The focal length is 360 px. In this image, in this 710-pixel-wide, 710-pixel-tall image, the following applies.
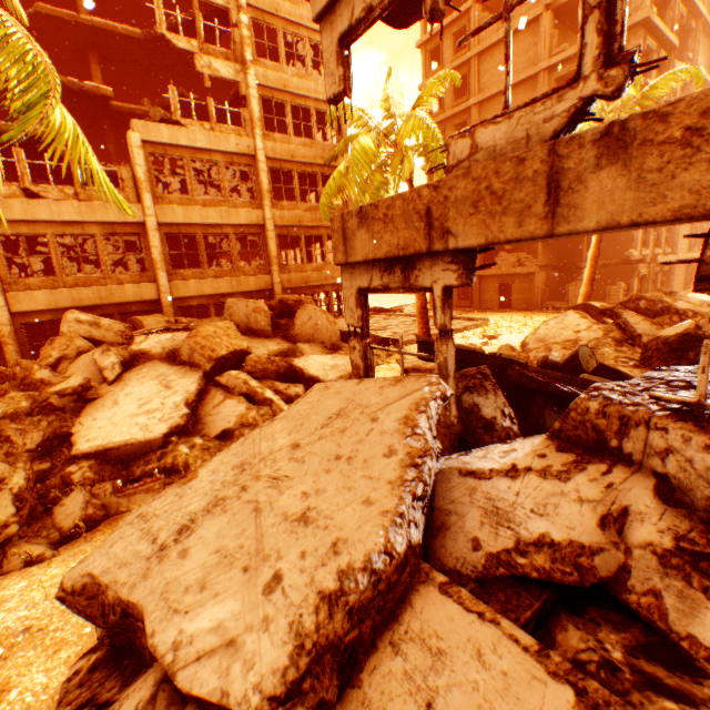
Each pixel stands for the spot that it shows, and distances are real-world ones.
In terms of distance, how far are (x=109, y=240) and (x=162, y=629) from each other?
22636 millimetres

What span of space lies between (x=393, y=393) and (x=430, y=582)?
1663 mm

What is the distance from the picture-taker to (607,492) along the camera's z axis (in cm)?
255

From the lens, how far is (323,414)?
140 inches

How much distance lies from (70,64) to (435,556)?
27.9 meters

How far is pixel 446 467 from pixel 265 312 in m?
10.3

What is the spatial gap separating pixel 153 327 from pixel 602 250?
113 feet

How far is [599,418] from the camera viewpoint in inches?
111

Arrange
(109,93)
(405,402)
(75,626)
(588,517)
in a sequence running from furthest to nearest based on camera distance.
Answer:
(109,93), (75,626), (405,402), (588,517)

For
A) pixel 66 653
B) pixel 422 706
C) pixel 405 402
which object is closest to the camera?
pixel 422 706

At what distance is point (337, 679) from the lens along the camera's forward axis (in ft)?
5.82

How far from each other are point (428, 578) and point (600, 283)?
1428 inches

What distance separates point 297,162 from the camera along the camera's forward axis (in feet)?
57.7

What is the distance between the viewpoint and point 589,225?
2529 mm

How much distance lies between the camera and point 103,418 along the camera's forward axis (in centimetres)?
830

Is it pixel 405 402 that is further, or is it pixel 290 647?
pixel 405 402

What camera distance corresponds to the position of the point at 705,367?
2328mm

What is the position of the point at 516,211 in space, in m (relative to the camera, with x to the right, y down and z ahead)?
(1.33, -1.18, 2.92)

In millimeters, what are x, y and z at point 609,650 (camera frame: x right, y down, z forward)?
(1520, 1765, 2119)

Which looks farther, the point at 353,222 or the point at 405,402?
the point at 353,222

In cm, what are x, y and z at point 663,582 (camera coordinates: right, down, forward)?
(186, 137, 213)

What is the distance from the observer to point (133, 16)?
64.7 ft
